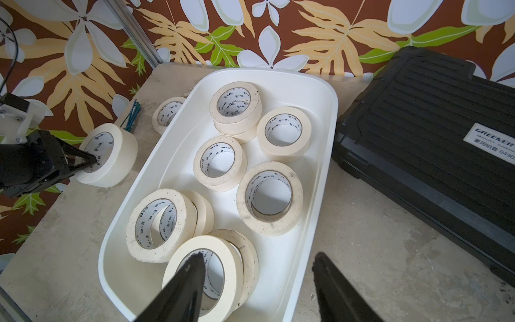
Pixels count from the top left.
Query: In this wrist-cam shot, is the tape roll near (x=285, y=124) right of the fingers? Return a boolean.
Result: true
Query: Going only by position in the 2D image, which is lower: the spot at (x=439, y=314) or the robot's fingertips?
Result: the spot at (x=439, y=314)
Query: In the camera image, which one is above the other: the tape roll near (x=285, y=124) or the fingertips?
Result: the tape roll near (x=285, y=124)
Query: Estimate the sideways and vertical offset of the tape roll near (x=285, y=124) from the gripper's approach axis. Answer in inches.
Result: right by 2.6 in; down by 1.4 in
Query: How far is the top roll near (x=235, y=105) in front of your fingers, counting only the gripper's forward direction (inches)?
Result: 16.2 in
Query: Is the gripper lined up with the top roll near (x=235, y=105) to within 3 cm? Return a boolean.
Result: false
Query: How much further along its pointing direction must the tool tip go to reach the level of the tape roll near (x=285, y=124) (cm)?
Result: 36.5 cm
